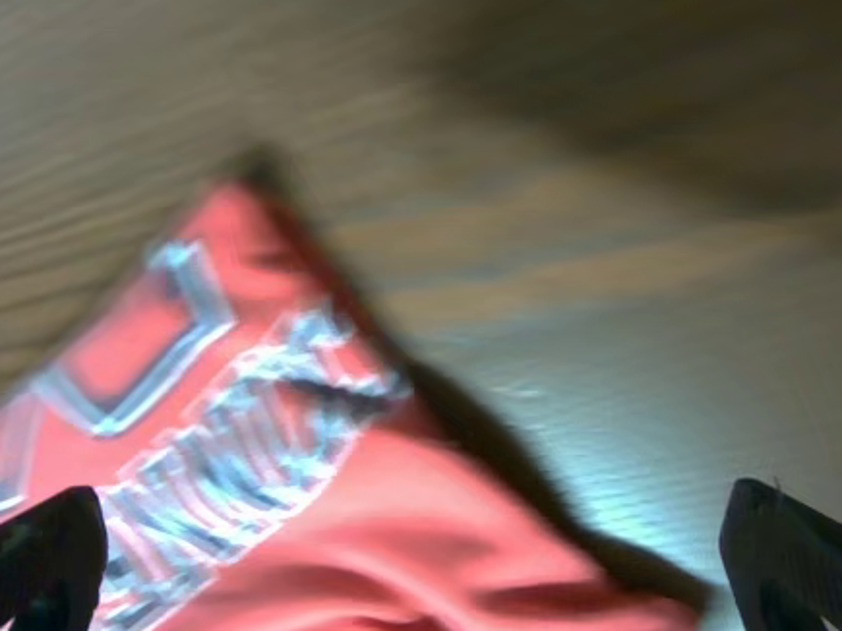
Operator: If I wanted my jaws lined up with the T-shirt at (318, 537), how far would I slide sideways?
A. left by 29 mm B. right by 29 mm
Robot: A. left by 29 mm
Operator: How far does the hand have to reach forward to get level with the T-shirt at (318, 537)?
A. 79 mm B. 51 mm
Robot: A. 79 mm
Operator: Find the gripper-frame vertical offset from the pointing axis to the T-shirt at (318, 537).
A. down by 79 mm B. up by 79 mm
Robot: A. down by 79 mm
